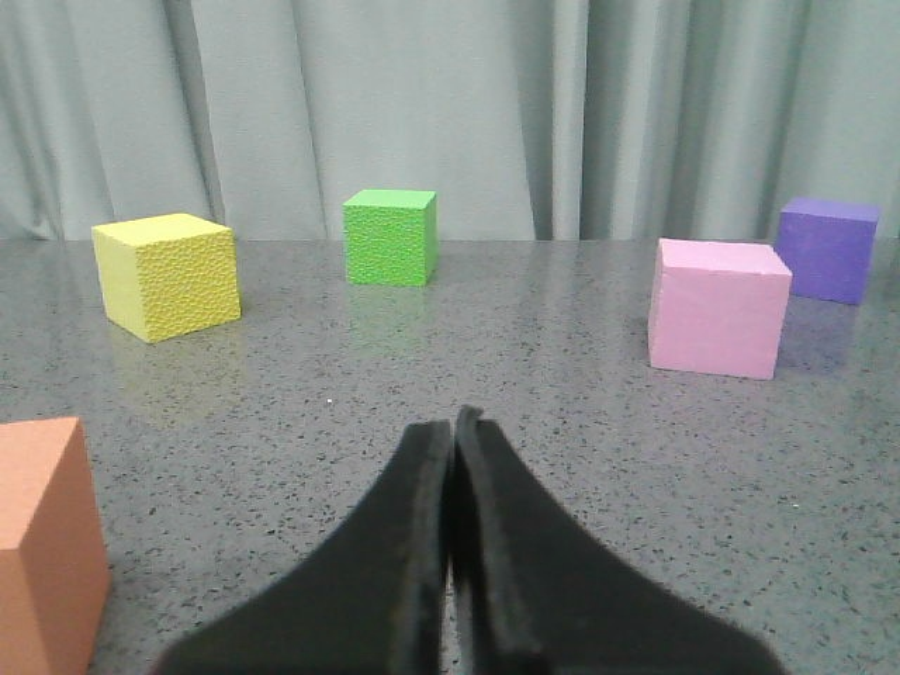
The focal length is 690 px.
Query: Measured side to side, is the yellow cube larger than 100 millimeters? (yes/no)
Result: no
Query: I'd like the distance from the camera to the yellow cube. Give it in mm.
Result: About 404 millimeters.
